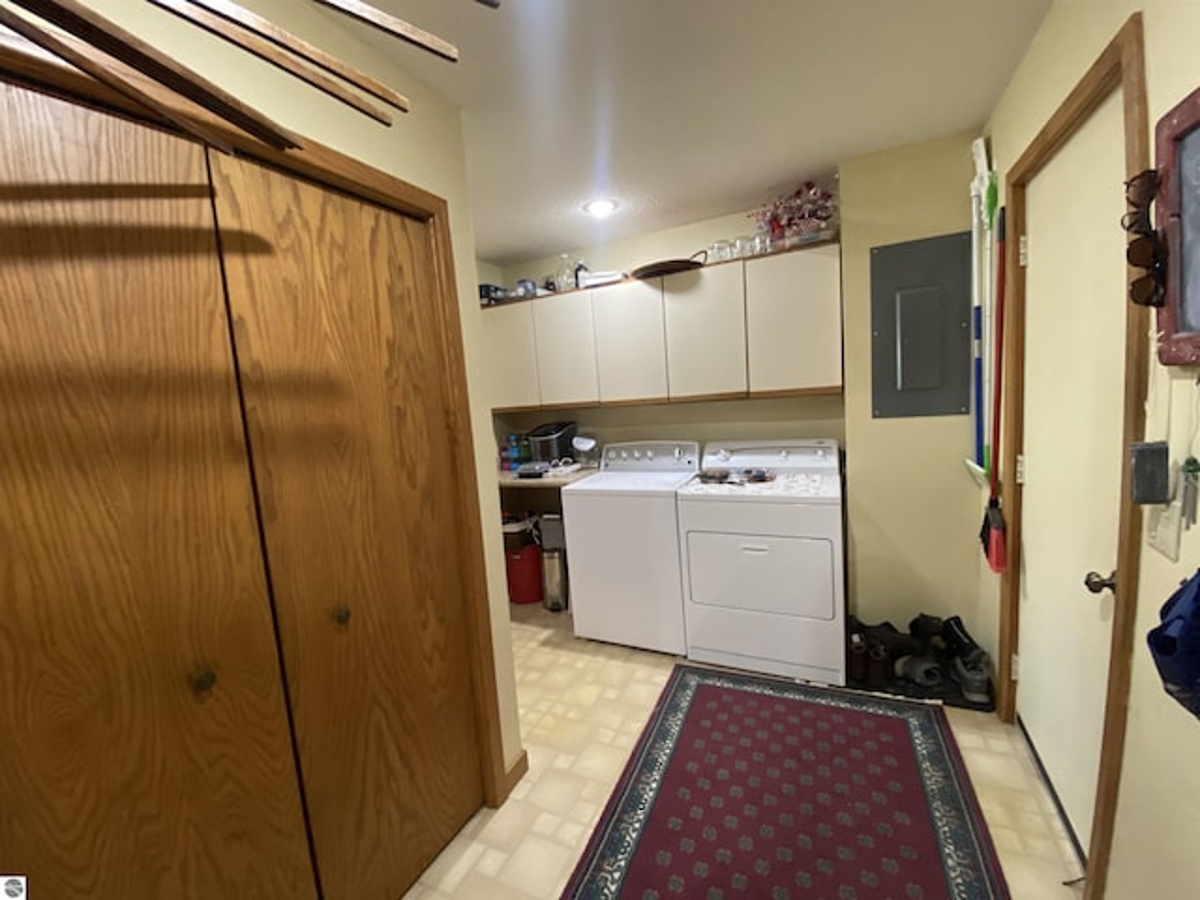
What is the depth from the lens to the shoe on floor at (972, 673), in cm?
206.4
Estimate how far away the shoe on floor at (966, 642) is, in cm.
219.7
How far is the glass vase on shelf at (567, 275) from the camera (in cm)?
322.4
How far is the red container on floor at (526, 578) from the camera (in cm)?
339.8
